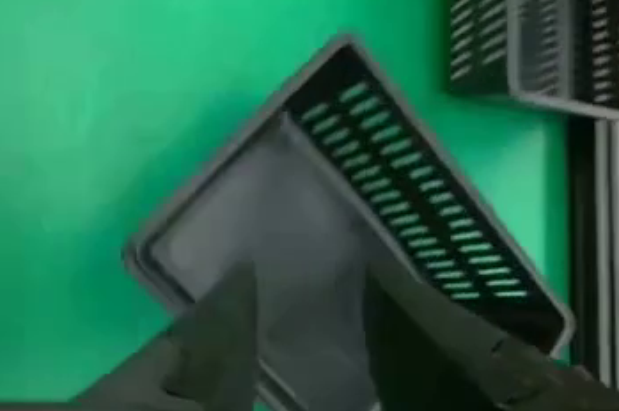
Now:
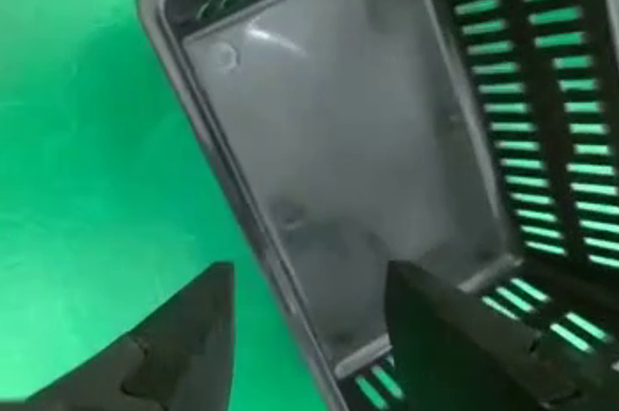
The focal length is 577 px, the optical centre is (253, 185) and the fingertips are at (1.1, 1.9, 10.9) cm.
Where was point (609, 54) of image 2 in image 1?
[439, 164]
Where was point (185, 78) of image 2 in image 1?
[159, 286]
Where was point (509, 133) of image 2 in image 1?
[404, 224]
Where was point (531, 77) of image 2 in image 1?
[399, 185]
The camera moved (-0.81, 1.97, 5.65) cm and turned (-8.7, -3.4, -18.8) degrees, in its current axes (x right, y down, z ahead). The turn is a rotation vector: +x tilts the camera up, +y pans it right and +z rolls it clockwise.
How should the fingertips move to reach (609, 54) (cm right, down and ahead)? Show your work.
In image 1: (439, 164)
Lens distortion: small
Without the rotation = (439, 164) rotated by (8.7, 3.4, 18.8) degrees = (490, 145)
Parallax in x = 490 − 609 = -119 px
Pixels from centre = 490 − 253 = 237 px
Depth = (focal length × move right − pixels from centre × move ahead) ÷ parallax = (577 × (-0.81) − 237 × 5.65) ÷ (-119) = (-467.37 − 1339.05) ÷ (-119) = -1806.42 ÷ (-119) = 15.2 cm
Right of the camera = (x − centre x) × depth ÷ focal length = (609 − 253) × 15.2 ÷ 577 = 9.4 cm
Down from the camera = (y − centre y) × depth ÷ focal length = (54 − 185) × 15.2 ÷ 577 = -3.5 cm
Offset = (right, down, depth) − fingertips = (9.4, -3.5, 15.2) − (1.1, 1.9, 10.9) = (8.3, -5.4, 4.3) cm
Would closing now pinch that exact spot? no
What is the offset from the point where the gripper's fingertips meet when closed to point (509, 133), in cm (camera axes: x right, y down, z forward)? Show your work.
In image 1: (404, 224)
Lens distortion: small
Without the rotation = (404, 224) rotated by (8.7, 3.4, 18.8) degrees = (433, 191)
Parallax in x = 433 − 509 = -76 px
Pixels from centre = 433 − 253 = 180 px
Depth = (focal length × move right − pixels from centre × move ahead) ÷ parallax = (577 × (-0.81) − 180 × 5.65) ÷ (-76) = (-467.37 − 1017) ÷ (-76) = -1484.37 ÷ (-76) = 19.5 cm
Right of the camera = (x − centre x) × depth ÷ focal length = (509 − 253) × 19.5 ÷ 577 = 8.7 cm
Down from the camera = (y − centre y) × depth ÷ focal length = (133 − 185) × 19.5 ÷ 577 = -1.8 cm
Offset = (right, down, depth) − fingertips = (8.7, -1.8, 19.5) − (1.1, 1.9, 10.9) = (7.6, -3.7, 8.6) cm
Would closing now pinch that exact spot? no
